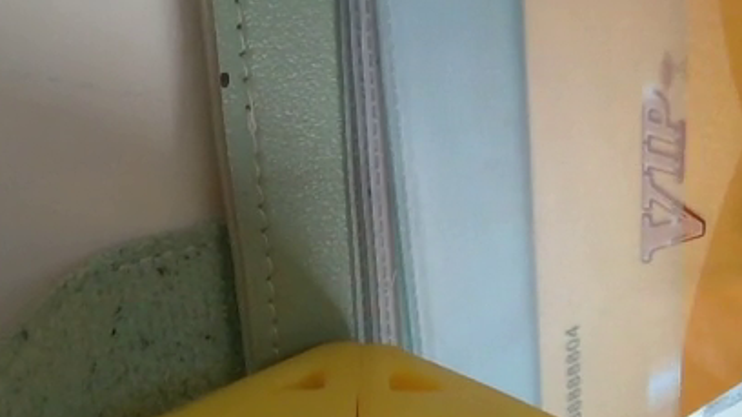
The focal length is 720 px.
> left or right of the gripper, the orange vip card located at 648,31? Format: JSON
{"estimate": "right"}
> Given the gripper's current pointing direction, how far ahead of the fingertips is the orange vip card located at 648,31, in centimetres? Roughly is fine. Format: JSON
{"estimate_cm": 3}
